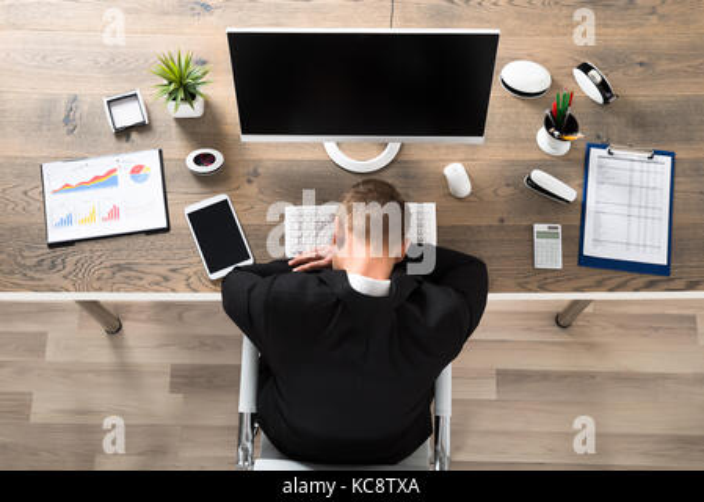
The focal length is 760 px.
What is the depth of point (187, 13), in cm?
204.8
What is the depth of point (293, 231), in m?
1.904
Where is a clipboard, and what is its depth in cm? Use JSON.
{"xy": [627, 210], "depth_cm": 193.3}
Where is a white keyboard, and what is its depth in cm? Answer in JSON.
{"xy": [323, 218], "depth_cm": 191.1}
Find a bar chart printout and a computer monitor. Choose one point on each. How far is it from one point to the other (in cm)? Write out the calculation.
Bar chart printout: pixel (104, 196), depth ≈ 191.8 cm
Computer monitor: pixel (362, 85), depth ≈ 176.2 cm
Difference across the image ≈ 69.6 cm
Depth difference = 191.8 - 176.2 = 15.6 cm
Straight-line distance = √(difference across the image² + depth difference²) = √(69.6² + 15.6²) = 71.3 cm
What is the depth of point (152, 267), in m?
1.880
